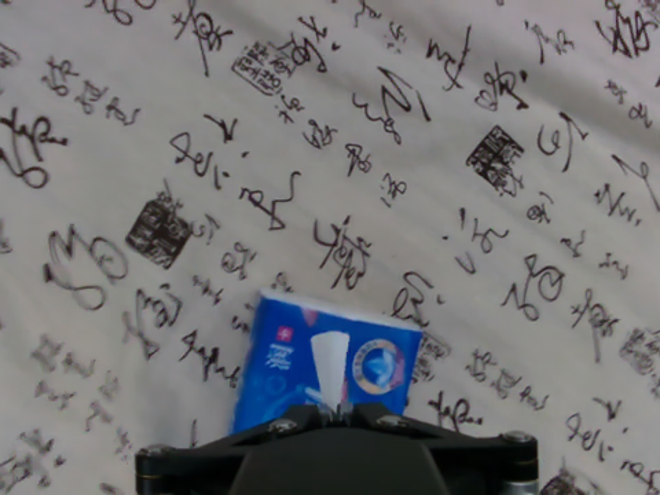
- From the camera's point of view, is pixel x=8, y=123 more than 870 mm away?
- nope
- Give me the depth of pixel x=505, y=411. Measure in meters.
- 0.403 m
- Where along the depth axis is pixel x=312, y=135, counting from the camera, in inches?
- 15.1 in
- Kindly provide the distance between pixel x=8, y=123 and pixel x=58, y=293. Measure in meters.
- 0.100 m
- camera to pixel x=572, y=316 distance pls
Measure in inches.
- 16.1 in
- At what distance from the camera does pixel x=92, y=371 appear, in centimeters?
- 36.3 cm
